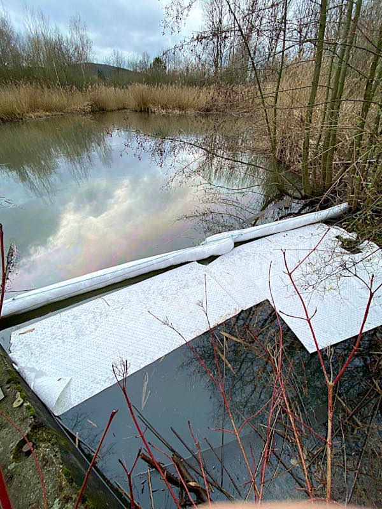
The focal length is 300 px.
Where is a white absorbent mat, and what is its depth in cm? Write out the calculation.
Location: (115, 334)
Edge pixels: (21, 375), (220, 289)
Size in pixels = √((220 - 21)² + (375 - 289)²) = 217 px
Physical size ≈ 160.0 cm
Depth = focal length × physical size / size in pixels = 300 × 160.0 / 217 = 221.2 cm
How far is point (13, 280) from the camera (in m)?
2.618
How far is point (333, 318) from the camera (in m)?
2.270
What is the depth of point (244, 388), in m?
1.967
